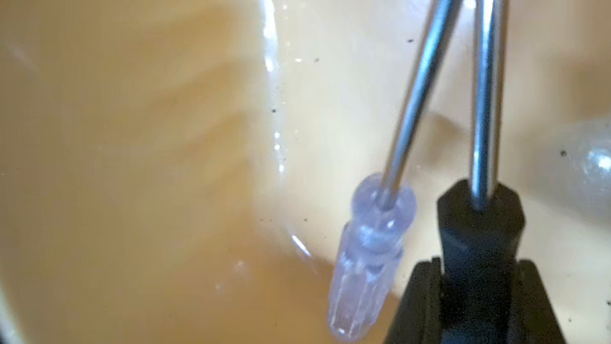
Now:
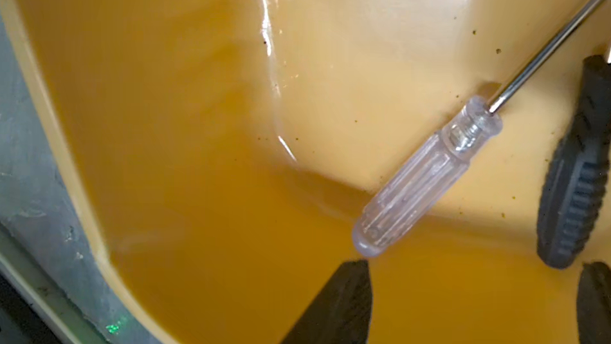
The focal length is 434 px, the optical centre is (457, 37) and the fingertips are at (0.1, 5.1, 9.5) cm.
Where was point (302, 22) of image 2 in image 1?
[322, 84]
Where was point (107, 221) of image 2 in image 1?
out of view
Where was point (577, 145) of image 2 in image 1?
out of view
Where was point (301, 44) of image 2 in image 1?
[318, 110]
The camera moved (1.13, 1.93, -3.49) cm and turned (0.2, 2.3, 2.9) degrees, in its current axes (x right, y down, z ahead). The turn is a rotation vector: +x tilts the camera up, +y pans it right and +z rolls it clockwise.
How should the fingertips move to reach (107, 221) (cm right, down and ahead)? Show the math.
Same point in image 1: out of view, so can't triangulate
Depth ~ 12.0 cm
Right of the camera ~ -9.8 cm
Down from the camera ~ 4.8 cm
From the fingertips = (right, down, depth) - fingertips = (-9.8, 4.8, 12.0) - (0.1, 5.1, 9.5) = (-9.9, -0.3, 2.5) cm
Would the fingertips close on that exact spot? no
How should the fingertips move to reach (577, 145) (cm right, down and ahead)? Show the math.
Same point in image 1: out of view, so can't triangulate
Depth ~ 13.8 cm
Right of the camera ~ 3.8 cm
Down from the camera ~ 3.2 cm
From the fingertips = (right, down, depth) - fingertips = (3.8, 3.2, 13.8) - (0.1, 5.1, 9.5) = (3.7, -1.9, 4.3) cm
Would the fingertips close on that exact spot? no
